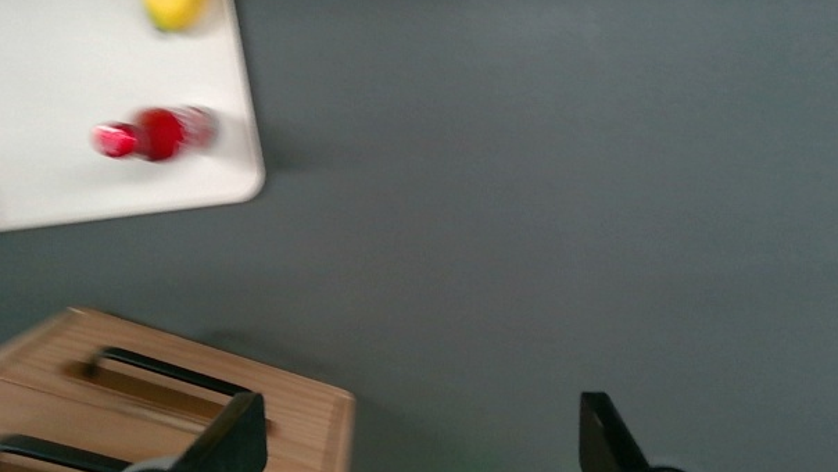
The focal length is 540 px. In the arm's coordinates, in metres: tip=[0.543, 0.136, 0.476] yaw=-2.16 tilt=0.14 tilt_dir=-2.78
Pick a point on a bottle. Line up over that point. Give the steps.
Bottle: pixel (158, 133)
Going straight down, the gripper lands at: (395, 179)
Gap right in the picture ≈ -0.202 m
Gap up in the picture ≈ 0.065 m
Picture right, in the arm's axes = (cos(yaw), sin(yaw)) = (cos(-2.16), sin(-2.16)) = (-0.556, -0.831)
Picture up, in the arm's axes = (-sin(yaw), cos(yaw)) = (0.831, -0.556)
Move = gap right · picture right + gap up · picture up = -0.202 · (-0.556, -0.831) + 0.065 · (0.831, -0.556) = (0.166, 0.132) m
New position = tip + move = (0.543, 0.136) + (0.166, 0.132) = (0.709, 0.268) m
Distance to move = √(0.166² + 0.132²) = 0.212 m
Lined up before the move (within 0.02 m)? 0.212 ≥ 0.02, so no
